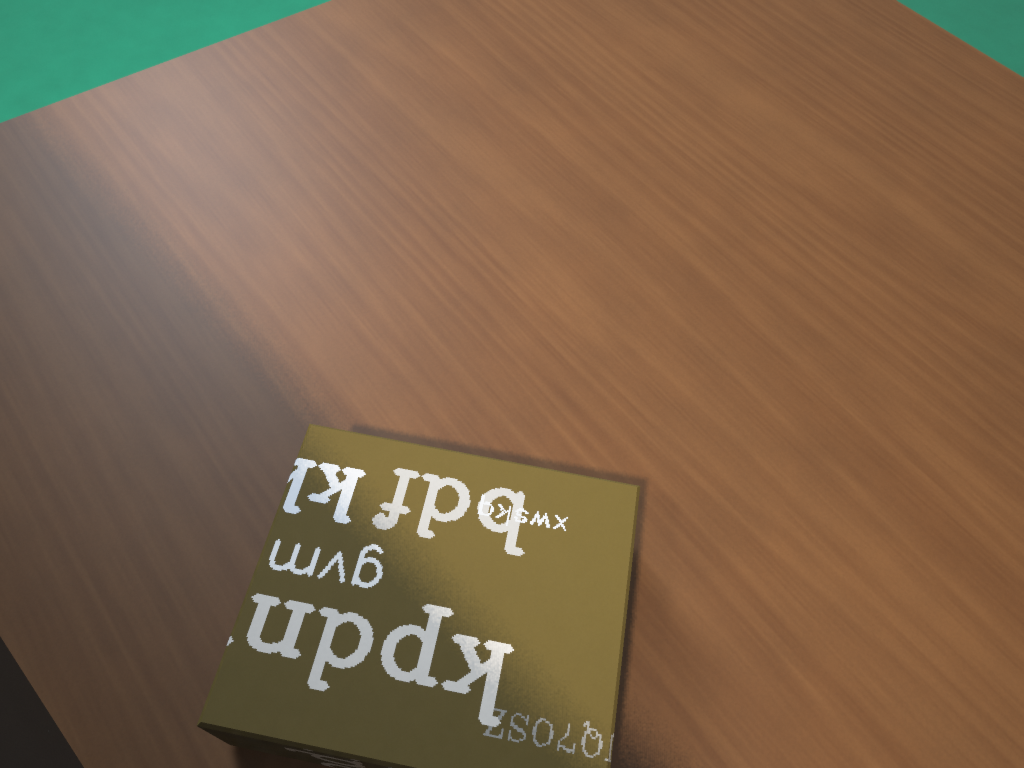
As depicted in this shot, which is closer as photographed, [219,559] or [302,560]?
[302,560]

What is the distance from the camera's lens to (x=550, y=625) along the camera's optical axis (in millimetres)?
169

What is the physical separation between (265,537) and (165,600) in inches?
1.08

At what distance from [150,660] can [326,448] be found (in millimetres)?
65

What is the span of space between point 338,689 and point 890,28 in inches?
13.60

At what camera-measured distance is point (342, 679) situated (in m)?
0.16

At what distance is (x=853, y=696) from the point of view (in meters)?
0.19

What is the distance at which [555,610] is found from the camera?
0.17m

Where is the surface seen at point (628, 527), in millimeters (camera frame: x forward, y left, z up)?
(182, -27, -33)

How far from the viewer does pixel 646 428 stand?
0.23 metres

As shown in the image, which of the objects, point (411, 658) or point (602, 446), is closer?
point (411, 658)

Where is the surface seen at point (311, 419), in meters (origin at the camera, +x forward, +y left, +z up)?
(0.224, 0.057, -0.010)

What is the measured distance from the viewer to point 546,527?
0.18 meters

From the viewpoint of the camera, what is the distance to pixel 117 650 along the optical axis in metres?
0.19

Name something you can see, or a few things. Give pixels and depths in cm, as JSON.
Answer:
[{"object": "box", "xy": [431, 613], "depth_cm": 16.9}]

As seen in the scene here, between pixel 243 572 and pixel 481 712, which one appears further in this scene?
pixel 243 572

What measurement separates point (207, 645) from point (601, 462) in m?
0.11

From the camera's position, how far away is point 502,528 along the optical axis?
0.590 ft
